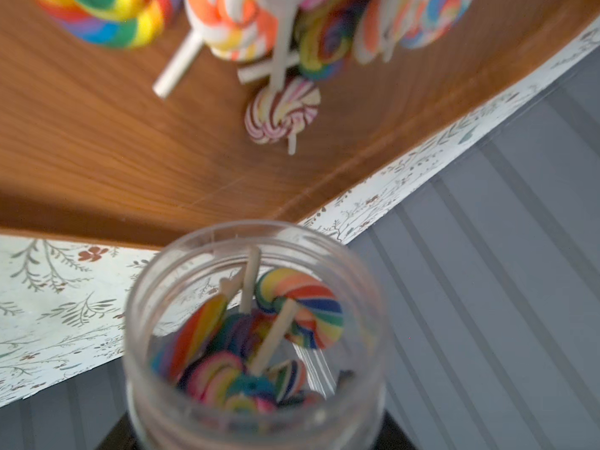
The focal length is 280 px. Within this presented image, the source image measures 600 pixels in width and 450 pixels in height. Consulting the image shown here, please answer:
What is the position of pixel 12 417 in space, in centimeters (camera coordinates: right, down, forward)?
(-40.1, 25.2, 34.1)

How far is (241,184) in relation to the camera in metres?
0.134

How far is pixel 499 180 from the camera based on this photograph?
29.6cm

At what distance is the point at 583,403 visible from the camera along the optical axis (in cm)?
28.6

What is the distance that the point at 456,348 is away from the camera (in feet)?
1.188

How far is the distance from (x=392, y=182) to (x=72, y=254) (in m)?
0.248

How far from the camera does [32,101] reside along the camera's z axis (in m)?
0.057

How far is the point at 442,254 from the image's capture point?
0.352m

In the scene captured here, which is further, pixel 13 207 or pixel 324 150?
pixel 324 150

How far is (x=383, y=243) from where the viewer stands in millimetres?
406

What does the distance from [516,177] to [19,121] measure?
0.343m

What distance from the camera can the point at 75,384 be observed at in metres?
0.391

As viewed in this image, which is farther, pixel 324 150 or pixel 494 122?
pixel 494 122

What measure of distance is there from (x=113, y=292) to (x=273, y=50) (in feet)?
0.601

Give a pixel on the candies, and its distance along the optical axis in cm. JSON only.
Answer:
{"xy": [239, 24], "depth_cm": 6.2}

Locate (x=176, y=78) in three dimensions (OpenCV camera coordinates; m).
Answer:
(-0.032, -0.035, 0.069)

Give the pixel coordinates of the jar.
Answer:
(258, 415)

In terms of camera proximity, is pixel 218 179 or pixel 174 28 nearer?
pixel 174 28

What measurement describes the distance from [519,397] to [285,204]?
0.319 m
